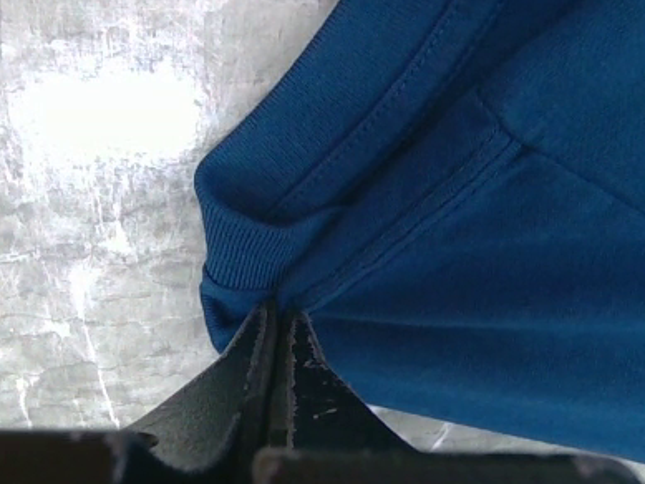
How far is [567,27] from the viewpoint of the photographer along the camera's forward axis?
120mm

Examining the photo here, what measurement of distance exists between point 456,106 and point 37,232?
0.095 m

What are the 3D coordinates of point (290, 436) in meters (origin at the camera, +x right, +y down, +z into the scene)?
(-0.004, 0.023, 0.078)

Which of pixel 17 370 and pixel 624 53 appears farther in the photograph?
pixel 17 370

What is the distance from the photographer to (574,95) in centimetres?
12.6

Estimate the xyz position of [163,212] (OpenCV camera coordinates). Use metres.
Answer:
(-0.035, -0.006, 0.141)

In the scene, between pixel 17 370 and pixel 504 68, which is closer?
pixel 504 68

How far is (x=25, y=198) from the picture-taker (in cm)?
13.9

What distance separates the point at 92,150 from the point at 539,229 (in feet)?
0.316

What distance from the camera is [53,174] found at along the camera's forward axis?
0.448 ft

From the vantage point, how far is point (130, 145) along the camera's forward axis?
134mm

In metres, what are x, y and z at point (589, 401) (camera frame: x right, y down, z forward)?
(0.065, 0.039, 0.158)

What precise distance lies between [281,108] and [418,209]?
1.39 inches

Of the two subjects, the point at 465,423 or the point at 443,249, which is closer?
the point at 443,249

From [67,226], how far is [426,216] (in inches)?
3.10

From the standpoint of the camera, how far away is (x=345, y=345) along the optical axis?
5.98 inches

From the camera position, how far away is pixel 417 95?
0.420ft

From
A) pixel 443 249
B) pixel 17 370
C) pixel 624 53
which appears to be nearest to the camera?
pixel 624 53

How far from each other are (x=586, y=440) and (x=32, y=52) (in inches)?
6.29

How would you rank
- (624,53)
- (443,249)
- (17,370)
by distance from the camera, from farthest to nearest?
(17,370)
(443,249)
(624,53)

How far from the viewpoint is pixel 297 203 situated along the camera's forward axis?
13.8cm

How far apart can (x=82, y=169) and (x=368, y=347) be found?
7.5cm

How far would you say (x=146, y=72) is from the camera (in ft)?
0.415
